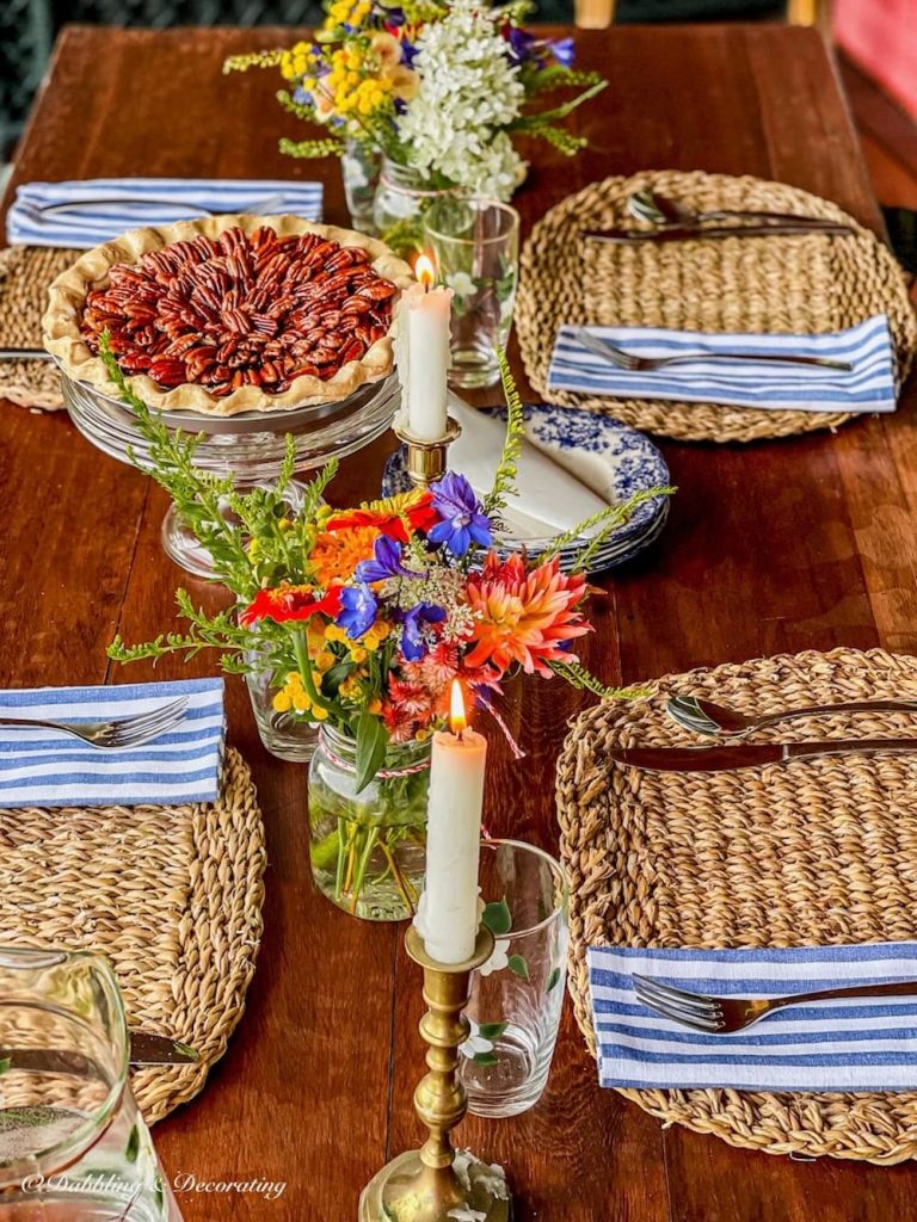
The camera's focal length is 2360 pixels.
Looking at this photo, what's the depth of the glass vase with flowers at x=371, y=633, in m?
Its depth is about 1.203 meters.

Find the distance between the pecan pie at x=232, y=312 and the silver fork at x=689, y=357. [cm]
Estimated: 35.3 centimeters.

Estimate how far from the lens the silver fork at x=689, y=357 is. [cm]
Roughly 173.8 centimeters from the viewpoint.

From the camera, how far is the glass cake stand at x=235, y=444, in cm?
About 151.1 centimeters from the camera.

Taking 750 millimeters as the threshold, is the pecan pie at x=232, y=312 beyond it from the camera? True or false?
True

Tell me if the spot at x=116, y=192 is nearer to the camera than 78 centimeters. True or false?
False

